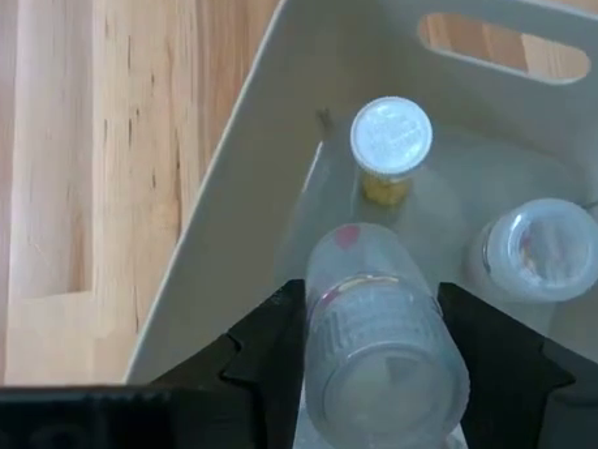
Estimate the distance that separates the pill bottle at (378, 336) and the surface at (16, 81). About 10.0 inches
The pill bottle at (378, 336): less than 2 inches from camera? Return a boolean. False
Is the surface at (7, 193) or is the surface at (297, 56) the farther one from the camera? The surface at (7, 193)
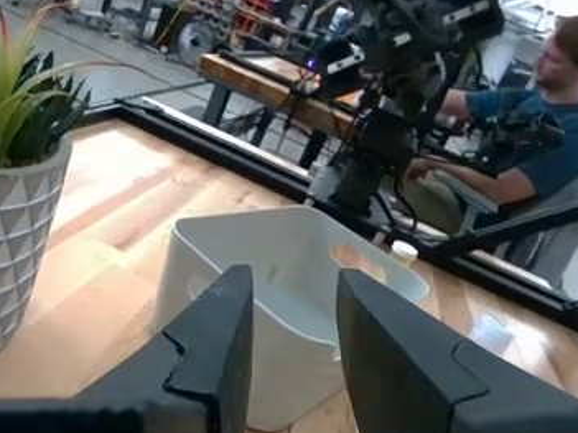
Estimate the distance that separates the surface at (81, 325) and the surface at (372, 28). About 16.3 inches
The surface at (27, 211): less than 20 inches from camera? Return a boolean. True
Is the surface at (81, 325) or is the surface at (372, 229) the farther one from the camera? The surface at (372, 229)
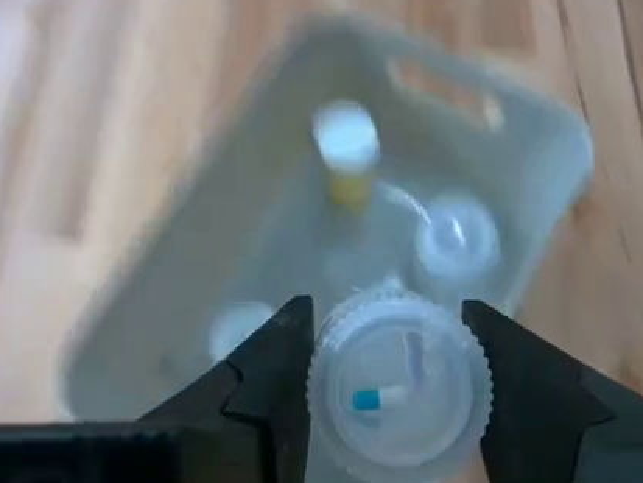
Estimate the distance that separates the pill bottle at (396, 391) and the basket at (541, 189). About 6.6 inches
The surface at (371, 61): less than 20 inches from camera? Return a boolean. True
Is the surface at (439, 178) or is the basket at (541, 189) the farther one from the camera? The surface at (439, 178)
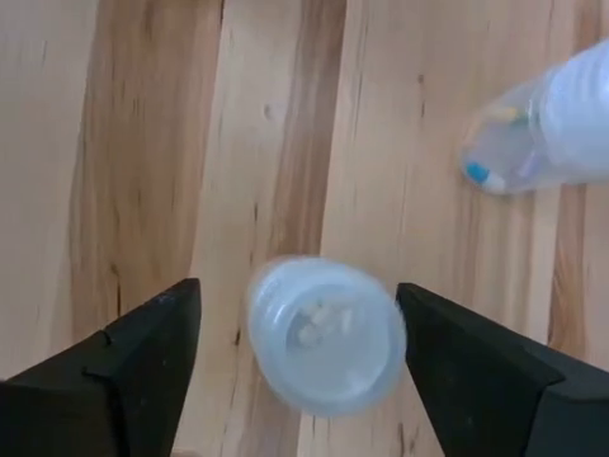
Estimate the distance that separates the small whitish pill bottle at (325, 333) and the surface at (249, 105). About 3.5 inches
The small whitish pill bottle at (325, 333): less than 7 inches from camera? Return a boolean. True
